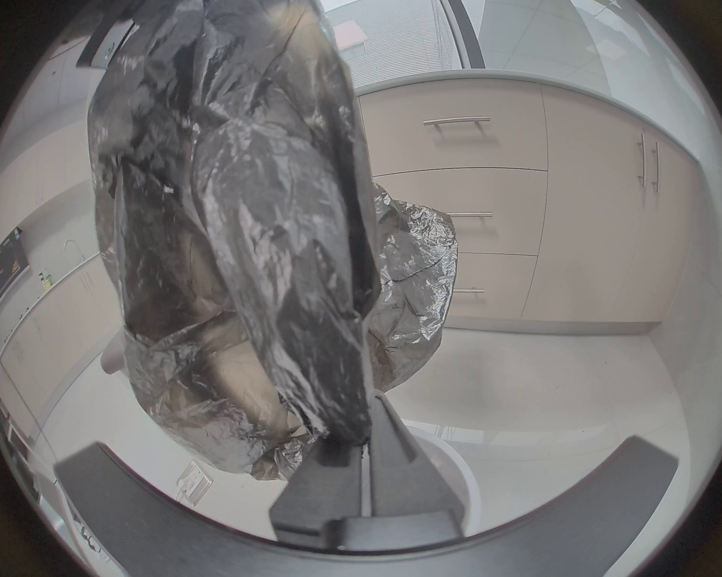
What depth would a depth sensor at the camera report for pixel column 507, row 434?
34.3 cm

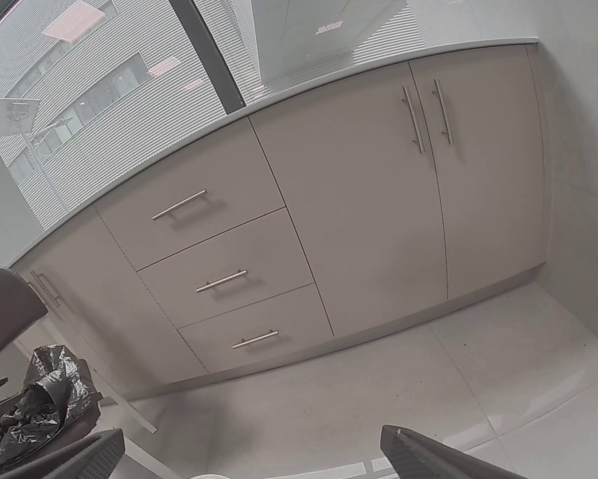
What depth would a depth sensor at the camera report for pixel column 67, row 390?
35.1 cm

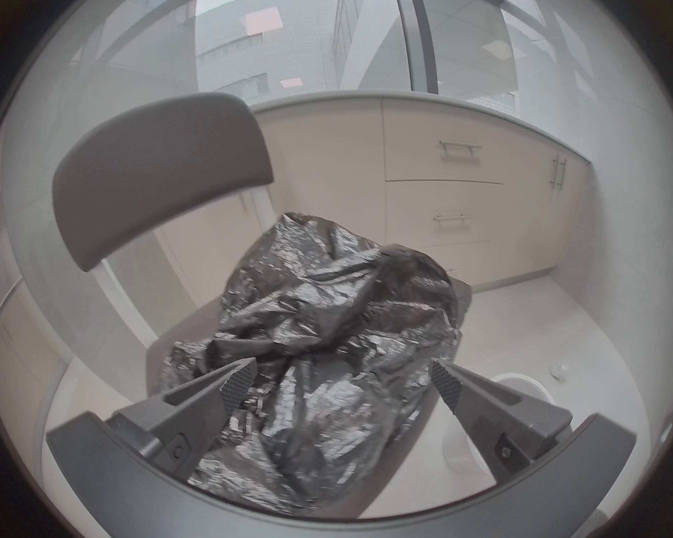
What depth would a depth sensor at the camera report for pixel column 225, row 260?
57.9 cm

